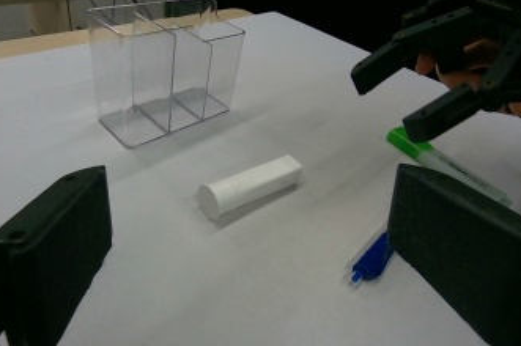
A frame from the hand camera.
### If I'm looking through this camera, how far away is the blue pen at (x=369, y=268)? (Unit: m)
About 0.227 m.

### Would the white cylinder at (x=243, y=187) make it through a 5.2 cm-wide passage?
Yes.

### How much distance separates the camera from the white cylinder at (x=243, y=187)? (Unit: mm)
About 250 mm.

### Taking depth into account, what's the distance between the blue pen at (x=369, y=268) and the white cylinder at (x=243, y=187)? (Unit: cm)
About 10.0 cm.

